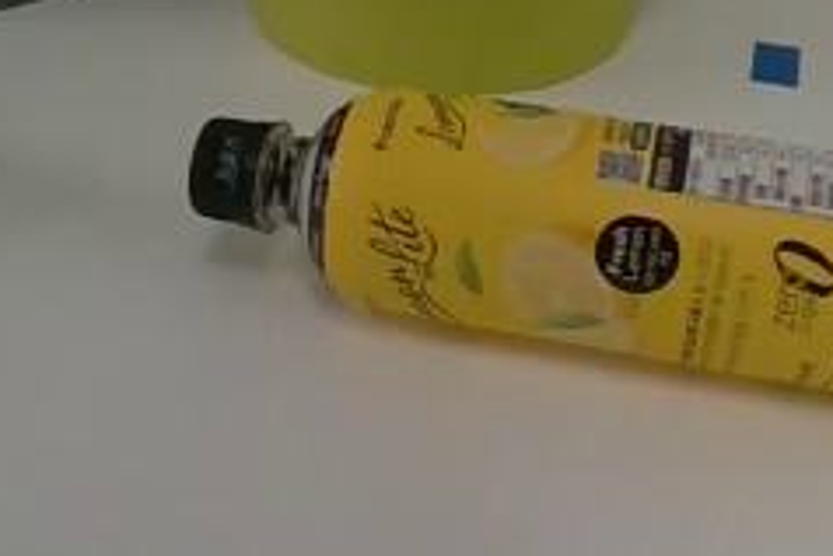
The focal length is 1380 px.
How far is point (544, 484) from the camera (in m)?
0.345
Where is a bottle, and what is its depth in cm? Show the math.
Pixel: (589, 232)
Endpoints: (551, 341), (585, 116)
Apparent size = √((585 - 551)² + (341 - 116)²) = 228 px
Actual size ≈ 6.1 cm
Depth = focal length · actual size / apparent size = 1380 · 6.1 / 228 = 36.9 cm
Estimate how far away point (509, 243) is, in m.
0.357
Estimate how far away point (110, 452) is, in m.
0.343
